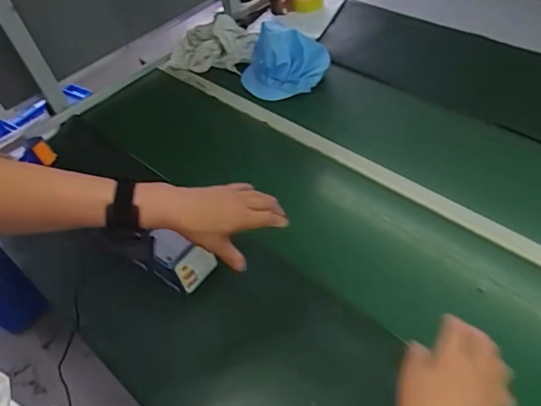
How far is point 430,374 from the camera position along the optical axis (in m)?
0.442

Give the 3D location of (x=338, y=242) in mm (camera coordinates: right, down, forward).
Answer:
(169, 96, 1060)

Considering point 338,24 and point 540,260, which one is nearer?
point 540,260

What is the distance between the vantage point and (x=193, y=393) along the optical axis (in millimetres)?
655

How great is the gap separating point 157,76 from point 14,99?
0.360 meters

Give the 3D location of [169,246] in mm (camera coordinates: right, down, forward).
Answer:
(-165, 72, 733)

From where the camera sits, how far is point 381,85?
1.036 m

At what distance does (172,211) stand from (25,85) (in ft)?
2.765

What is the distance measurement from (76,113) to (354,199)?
0.782 metres

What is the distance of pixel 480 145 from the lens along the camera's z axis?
3.353ft

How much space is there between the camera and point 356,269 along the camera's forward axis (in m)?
1.055

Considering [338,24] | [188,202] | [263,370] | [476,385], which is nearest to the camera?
[476,385]

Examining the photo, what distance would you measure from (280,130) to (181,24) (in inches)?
25.86

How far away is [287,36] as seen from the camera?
107.8cm

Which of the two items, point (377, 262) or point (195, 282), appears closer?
point (195, 282)

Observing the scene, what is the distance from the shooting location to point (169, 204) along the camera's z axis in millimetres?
528

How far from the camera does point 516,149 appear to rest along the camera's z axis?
0.997m

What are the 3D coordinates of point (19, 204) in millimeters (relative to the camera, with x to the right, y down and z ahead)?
(-266, 1, 480)

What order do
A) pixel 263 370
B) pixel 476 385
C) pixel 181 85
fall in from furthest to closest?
pixel 181 85 → pixel 263 370 → pixel 476 385

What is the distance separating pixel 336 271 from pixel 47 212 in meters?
0.735

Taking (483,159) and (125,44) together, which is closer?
(483,159)

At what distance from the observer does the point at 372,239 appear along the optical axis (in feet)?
3.279

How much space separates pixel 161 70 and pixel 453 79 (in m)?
0.878
